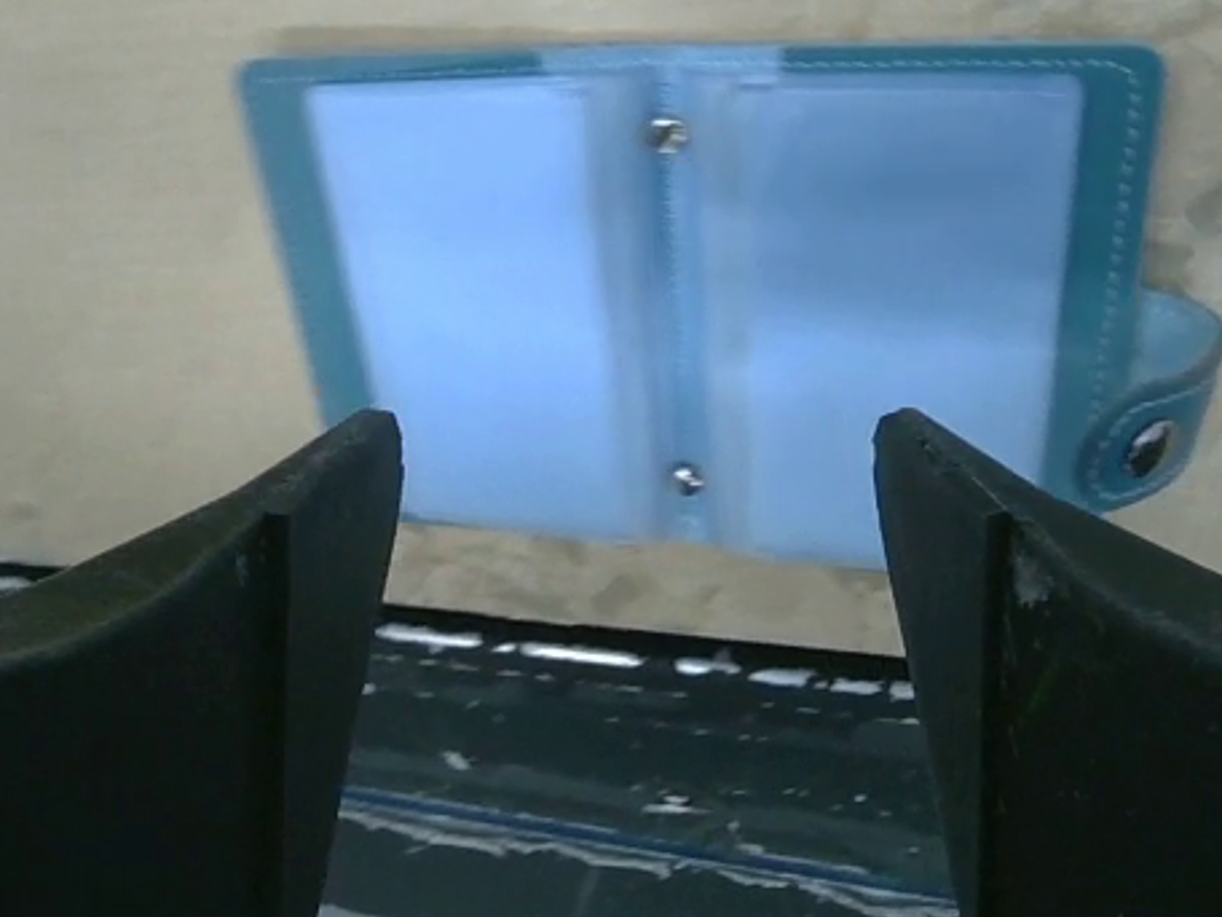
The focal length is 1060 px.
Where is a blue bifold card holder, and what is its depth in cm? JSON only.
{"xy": [636, 282], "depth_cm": 19.9}
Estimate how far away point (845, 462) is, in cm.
20.5
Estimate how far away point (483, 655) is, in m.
0.26
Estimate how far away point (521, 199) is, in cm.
19.7
